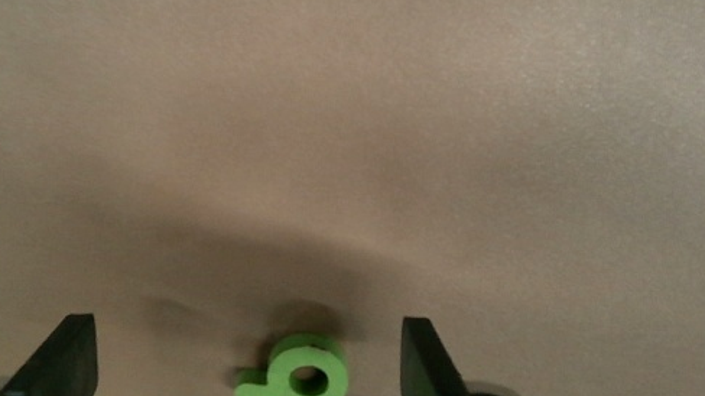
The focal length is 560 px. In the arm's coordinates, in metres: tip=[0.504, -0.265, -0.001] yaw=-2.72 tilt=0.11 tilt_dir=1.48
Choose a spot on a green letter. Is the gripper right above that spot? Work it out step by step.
Green letter: at (296, 379)
Going straight down, the gripper lands at: (250, 340)
Offset right in the image ≈ 0.014 m
Offset up in the image ≈ -0.012 m
Image right, in the arm's axes = (cos(yaw), sin(yaw)) = (cos(-2.72), sin(-2.72)) = (-0.912, -0.409)
Image up, in the arm's axes = (-sin(yaw), cos(yaw)) = (0.409, -0.912)
Move = offset right · image right + offset up · image up = 0.014 · (-0.912, -0.409) + (-0.012) · (0.409, -0.912) = (-0.018, 0.005) m
Target = tip + move = (0.504, -0.265) + (-0.018, 0.005) = (0.486, -0.260) m
Distance to move = √((-0.018)² + 0.005²) = 0.019 m
Lined up (within 0.02 m)? 0.019 < 0.02, so yes
